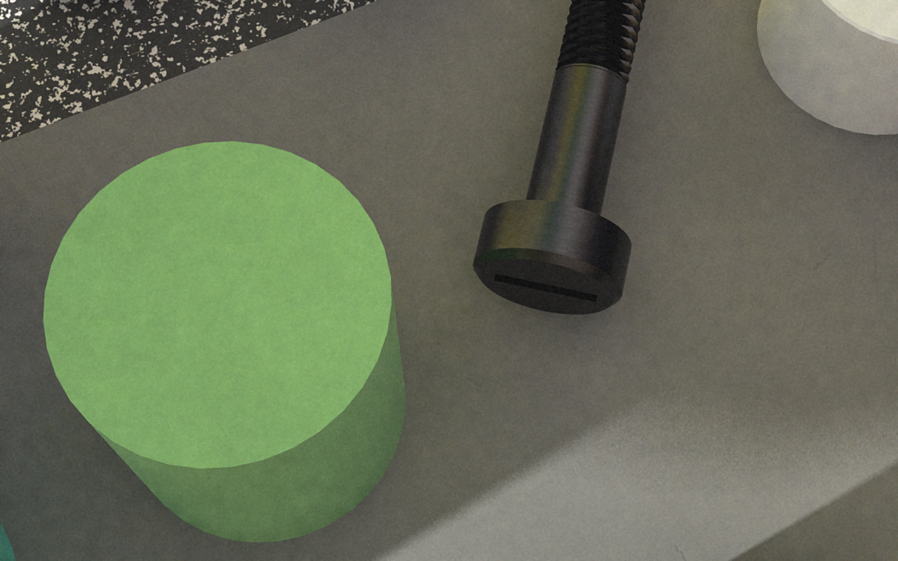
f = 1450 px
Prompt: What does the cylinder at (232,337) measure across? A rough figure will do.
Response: 6 cm.

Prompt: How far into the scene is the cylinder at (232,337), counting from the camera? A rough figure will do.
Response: 24 cm.

